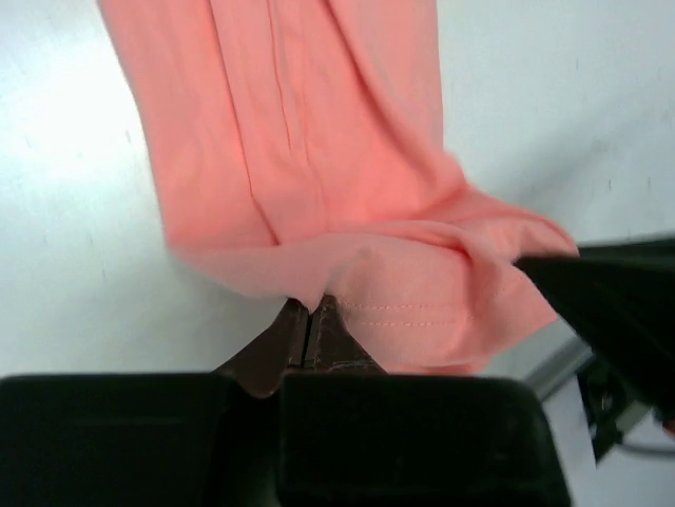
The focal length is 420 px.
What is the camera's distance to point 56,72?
189mm

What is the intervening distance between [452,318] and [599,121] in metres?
0.263

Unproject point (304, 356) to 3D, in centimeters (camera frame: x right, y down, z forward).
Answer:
(-0.5, 2.1, 8.9)

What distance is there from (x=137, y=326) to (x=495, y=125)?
10.41 inches

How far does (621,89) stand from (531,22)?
4.32 inches

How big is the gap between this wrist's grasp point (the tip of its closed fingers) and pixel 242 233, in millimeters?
91

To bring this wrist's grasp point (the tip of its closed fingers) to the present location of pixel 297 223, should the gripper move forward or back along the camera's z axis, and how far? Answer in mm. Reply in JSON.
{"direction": "forward", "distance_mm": 76}

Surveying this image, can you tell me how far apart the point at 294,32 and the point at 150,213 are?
12.2cm

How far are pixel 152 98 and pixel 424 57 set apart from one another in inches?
6.30

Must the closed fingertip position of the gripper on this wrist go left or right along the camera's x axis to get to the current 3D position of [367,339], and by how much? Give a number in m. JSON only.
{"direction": "right", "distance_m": 0.020}

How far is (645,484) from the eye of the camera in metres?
0.448

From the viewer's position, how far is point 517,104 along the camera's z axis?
0.965 feet

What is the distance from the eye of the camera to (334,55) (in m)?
0.228

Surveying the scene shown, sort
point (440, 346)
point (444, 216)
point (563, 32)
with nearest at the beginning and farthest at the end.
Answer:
point (440, 346)
point (444, 216)
point (563, 32)

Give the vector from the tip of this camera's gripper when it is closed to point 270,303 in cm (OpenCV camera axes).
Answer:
(-3.0, 1.1, 9.8)

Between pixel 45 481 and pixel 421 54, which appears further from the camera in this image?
pixel 421 54

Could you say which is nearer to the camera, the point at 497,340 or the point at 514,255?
the point at 497,340

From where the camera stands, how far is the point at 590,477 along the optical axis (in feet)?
1.326

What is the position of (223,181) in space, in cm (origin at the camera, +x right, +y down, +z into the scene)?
(-5.6, -4.0, 21.9)

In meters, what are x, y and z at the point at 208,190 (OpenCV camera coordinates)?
(-0.064, -0.035, 0.217)

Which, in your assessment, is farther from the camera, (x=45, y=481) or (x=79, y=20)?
(x=79, y=20)

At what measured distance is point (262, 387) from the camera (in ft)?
0.228

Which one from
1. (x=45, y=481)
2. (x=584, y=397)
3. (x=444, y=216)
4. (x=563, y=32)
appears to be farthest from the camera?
(x=584, y=397)

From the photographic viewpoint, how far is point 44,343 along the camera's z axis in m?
0.205

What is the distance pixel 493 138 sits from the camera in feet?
0.954

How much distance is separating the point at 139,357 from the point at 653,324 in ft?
0.806

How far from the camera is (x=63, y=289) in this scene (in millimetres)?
205
